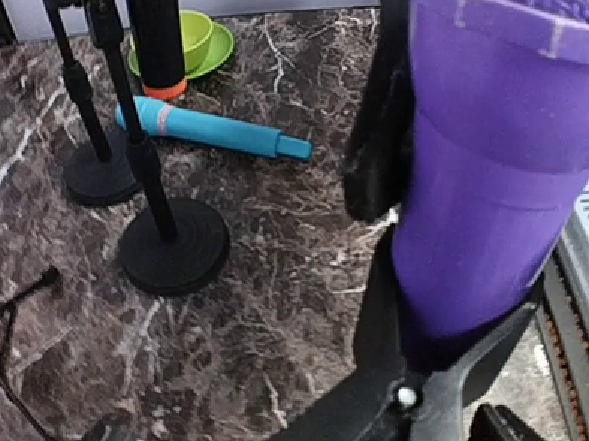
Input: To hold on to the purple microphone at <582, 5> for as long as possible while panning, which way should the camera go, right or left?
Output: right
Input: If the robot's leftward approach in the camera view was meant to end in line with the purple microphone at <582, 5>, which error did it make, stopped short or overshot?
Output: overshot
